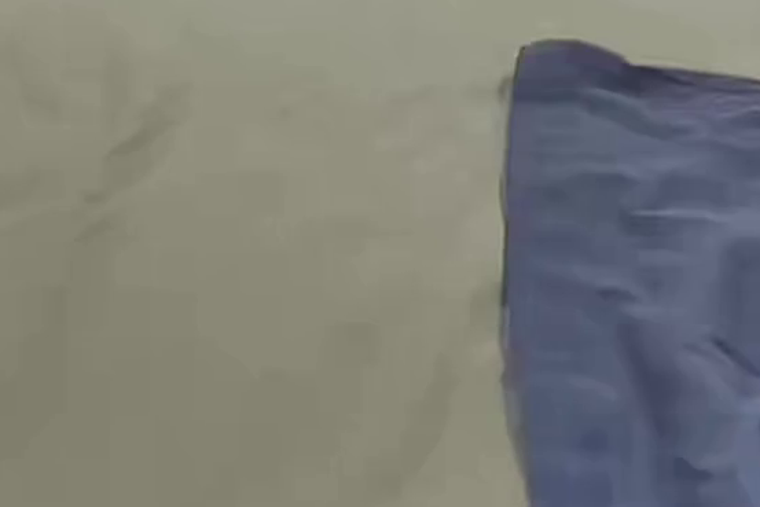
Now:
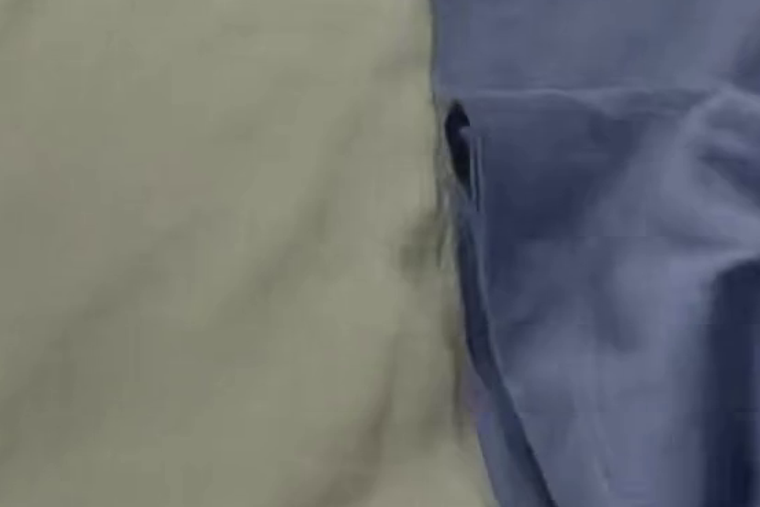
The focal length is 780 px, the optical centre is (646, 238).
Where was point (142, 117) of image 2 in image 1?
[247, 290]
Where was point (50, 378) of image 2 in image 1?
out of view
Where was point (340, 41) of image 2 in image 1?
[428, 251]
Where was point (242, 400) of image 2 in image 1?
out of view
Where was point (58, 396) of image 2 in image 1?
out of view
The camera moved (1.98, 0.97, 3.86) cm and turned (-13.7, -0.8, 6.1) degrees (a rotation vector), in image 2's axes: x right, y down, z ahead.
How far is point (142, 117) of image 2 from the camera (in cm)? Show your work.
Same point in image 1: (247, 290)
Lens distortion: too large to triangulate
Depth: about 19.6 cm
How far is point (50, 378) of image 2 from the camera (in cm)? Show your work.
Same point in image 1: out of view, so can't triangulate
Depth: about 13.6 cm
